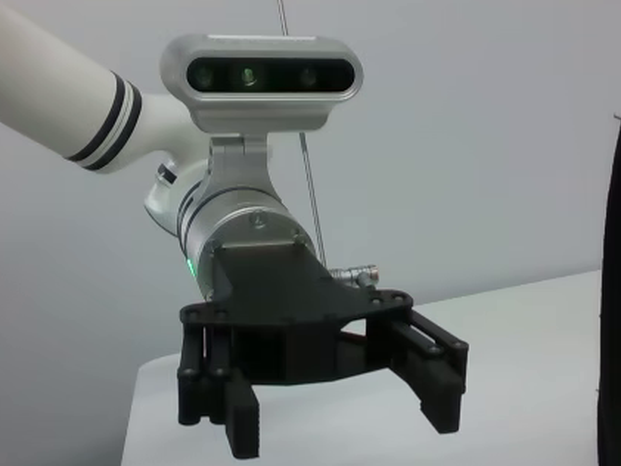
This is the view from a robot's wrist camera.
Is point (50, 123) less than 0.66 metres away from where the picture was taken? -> yes
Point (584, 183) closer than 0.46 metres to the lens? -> no
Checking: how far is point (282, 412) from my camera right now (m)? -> roughly 0.652 metres
